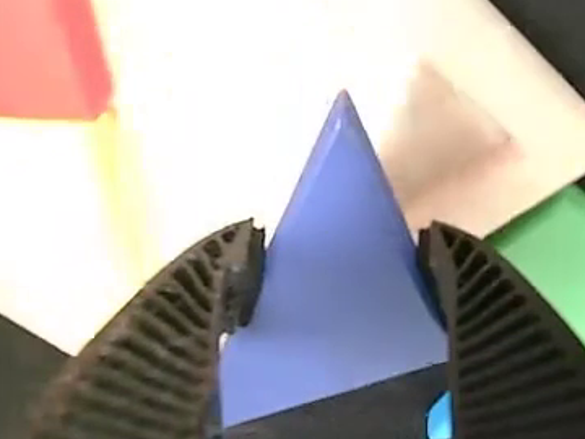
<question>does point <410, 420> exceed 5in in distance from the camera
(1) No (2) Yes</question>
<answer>(2)</answer>
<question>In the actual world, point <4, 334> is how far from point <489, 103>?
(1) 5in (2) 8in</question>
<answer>(1)</answer>
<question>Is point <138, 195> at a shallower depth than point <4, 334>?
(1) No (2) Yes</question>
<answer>(2)</answer>
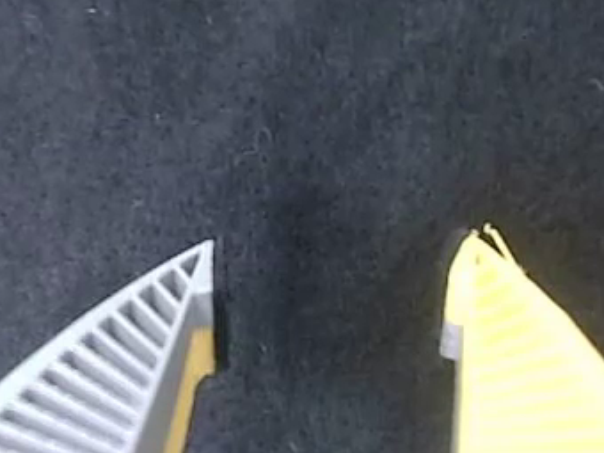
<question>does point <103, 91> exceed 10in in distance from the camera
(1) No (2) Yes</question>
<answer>(1)</answer>
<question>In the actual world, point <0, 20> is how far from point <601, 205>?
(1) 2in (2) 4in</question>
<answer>(2)</answer>
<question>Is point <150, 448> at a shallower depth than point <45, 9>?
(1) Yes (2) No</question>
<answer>(1)</answer>
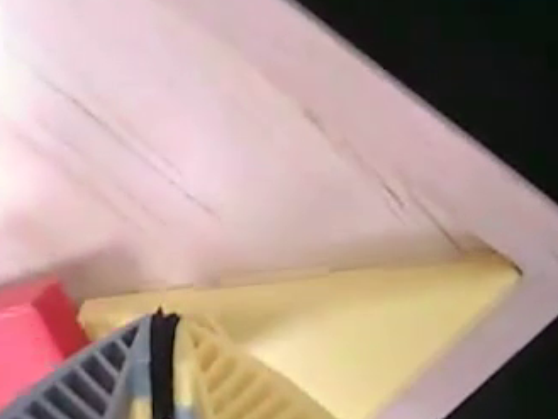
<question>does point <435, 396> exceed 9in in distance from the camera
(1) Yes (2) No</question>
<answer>(2)</answer>
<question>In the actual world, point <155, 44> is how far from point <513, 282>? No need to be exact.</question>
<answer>3in</answer>
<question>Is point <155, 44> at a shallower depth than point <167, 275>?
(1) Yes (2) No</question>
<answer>(1)</answer>
